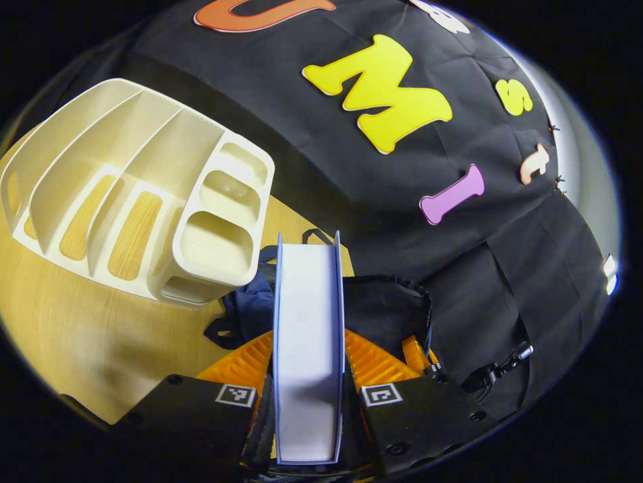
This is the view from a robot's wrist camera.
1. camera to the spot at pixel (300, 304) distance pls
11.8 centimeters
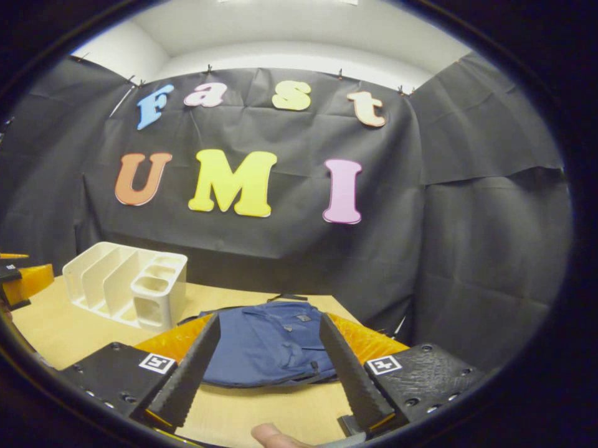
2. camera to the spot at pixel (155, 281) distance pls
40.8 centimeters
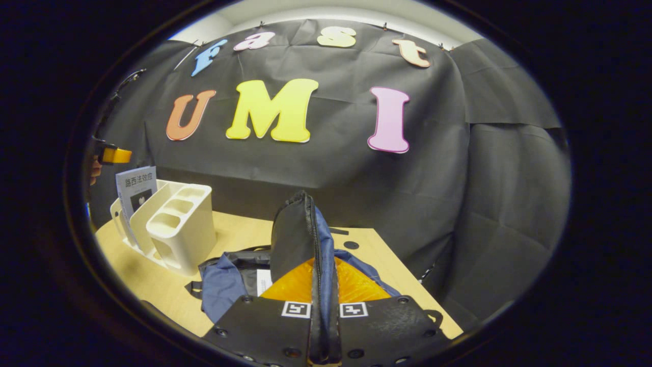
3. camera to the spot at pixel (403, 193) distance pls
61.9 centimeters
